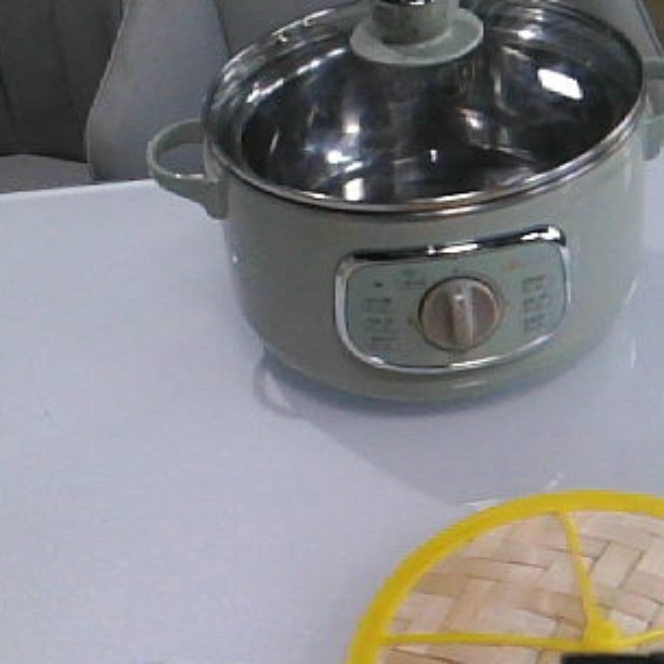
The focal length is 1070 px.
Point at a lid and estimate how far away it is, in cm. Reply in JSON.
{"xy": [464, 81], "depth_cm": 55.6}
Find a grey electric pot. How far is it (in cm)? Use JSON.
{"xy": [421, 292], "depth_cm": 52.9}
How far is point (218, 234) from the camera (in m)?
0.766
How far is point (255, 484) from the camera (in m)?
0.587
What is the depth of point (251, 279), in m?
0.589
